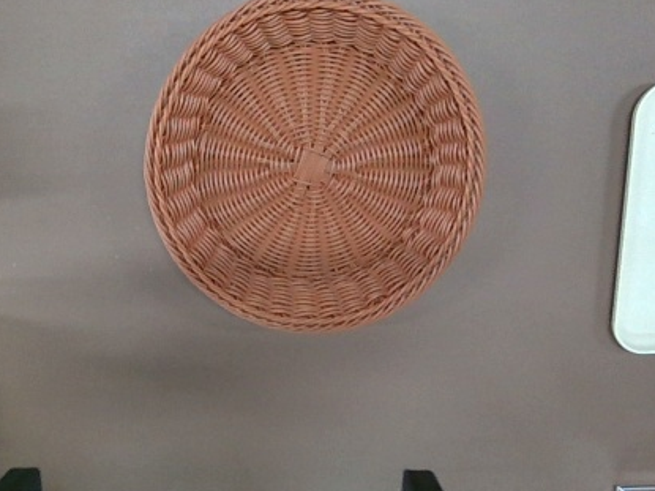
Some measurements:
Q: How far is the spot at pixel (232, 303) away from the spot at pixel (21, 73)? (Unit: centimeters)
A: 29.0 centimeters
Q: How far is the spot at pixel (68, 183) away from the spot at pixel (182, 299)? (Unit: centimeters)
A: 15.7 centimeters
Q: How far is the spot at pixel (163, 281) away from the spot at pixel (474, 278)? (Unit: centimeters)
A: 31.0 centimeters
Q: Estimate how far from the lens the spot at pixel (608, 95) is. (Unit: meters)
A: 0.598 meters
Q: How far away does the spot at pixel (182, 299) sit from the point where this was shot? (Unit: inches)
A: 23.8 inches
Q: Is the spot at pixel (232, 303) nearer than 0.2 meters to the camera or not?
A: Nope
